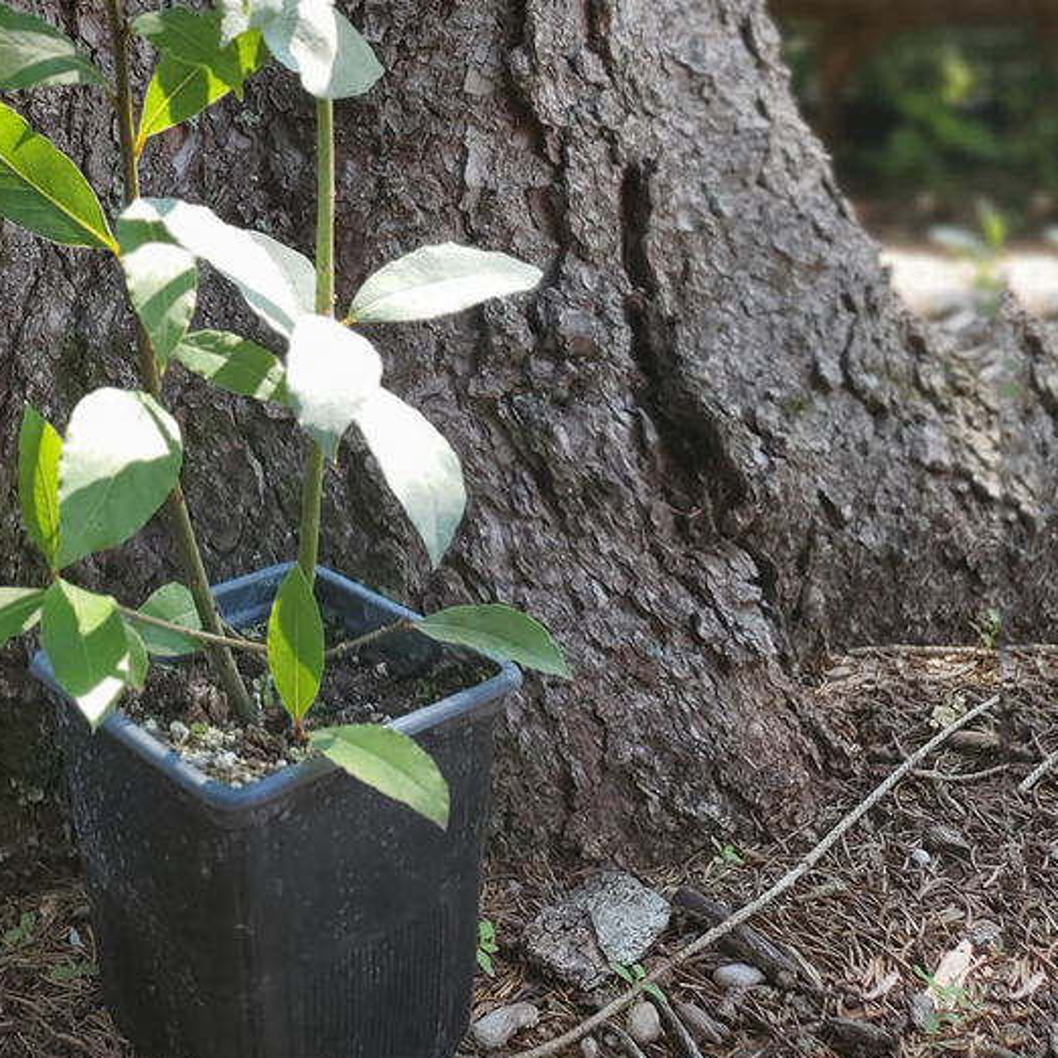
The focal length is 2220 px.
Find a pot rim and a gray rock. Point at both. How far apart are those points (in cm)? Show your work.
Pot rim: at (311, 765), depth ≈ 67.7 cm
Gray rock: at (596, 929), depth ≈ 80.3 cm
Offset in the image plane ≈ 14.0 cm
Depth offset = 80.3 - 67.7 = 12.6 cm
Total distance = √(offset in the image plane² + depth offset²) = √(14.0² + 12.6²) = 18.8 cm
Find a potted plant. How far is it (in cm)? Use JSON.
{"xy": [244, 789], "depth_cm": 66.7}
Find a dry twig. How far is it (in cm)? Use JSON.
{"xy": [702, 939], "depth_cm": 79.3}
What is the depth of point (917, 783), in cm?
87.9
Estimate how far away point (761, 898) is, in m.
0.812
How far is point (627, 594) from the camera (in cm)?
86.1
